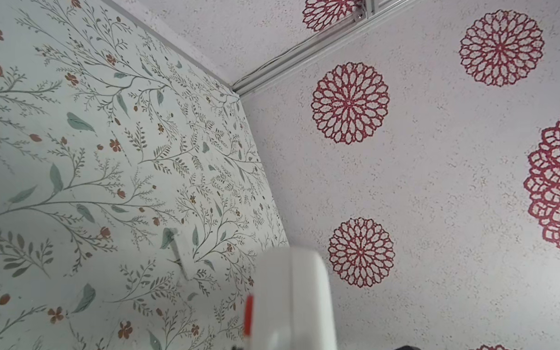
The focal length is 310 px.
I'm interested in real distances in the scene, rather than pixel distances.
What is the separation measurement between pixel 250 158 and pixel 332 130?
0.241 meters

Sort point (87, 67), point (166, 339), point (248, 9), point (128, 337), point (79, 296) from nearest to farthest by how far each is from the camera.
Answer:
point (79, 296)
point (128, 337)
point (166, 339)
point (87, 67)
point (248, 9)

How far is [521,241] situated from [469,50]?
43.6 centimetres

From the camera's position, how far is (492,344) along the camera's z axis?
27.61 inches

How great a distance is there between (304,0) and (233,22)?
169 millimetres

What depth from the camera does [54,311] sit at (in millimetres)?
255

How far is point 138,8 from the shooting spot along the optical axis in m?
0.569

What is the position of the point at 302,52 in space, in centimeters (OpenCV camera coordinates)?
(6.0, -31.4, 86.2)

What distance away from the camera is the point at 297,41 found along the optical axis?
84.4cm

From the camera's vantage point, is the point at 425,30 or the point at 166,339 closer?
the point at 166,339

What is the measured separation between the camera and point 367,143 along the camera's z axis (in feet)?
2.694

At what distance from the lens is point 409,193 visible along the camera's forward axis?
779 millimetres

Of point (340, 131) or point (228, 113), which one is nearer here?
point (228, 113)

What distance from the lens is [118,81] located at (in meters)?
0.440

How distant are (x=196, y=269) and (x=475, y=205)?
65.7cm

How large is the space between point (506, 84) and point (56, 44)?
0.862m

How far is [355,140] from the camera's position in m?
0.832

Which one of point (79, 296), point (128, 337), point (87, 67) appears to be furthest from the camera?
point (87, 67)

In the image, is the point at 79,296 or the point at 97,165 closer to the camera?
the point at 79,296

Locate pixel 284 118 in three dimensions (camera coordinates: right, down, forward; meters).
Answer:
(0.010, -0.151, 0.902)

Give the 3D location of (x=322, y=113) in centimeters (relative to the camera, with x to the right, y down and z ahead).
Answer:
(11.8, -15.9, 86.6)

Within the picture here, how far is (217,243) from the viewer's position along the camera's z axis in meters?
0.510

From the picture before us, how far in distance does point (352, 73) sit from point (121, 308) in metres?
0.744
